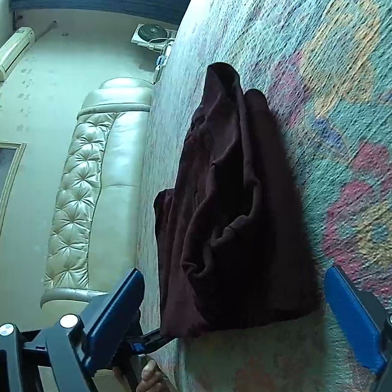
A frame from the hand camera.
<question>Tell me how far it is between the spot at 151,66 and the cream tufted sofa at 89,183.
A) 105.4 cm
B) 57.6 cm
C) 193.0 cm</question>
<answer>C</answer>
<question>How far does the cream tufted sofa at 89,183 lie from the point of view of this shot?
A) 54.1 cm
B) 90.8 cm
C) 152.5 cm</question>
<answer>C</answer>
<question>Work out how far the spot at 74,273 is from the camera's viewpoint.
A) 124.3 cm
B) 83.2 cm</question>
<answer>A</answer>
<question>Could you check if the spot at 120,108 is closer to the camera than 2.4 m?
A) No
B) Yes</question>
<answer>B</answer>
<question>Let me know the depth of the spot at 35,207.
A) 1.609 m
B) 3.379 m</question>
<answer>A</answer>
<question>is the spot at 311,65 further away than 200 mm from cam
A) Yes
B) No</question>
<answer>B</answer>
